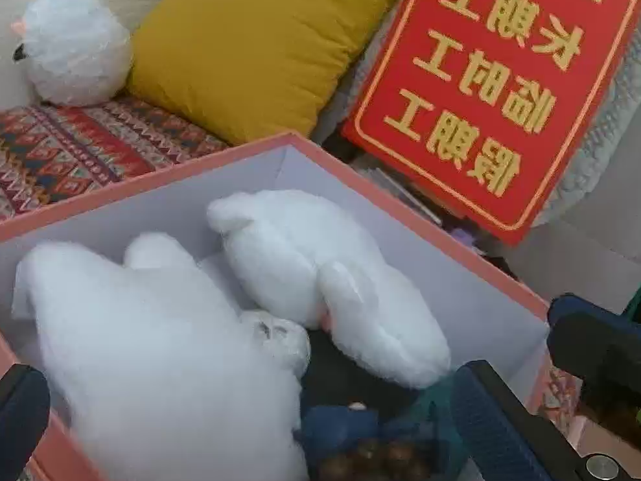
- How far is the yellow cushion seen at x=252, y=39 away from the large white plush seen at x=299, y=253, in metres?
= 0.424
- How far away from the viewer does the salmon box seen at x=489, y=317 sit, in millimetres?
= 359
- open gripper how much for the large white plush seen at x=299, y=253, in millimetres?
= 83
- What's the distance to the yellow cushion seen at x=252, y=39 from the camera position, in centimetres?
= 65.1
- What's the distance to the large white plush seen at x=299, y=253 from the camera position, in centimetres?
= 33.2
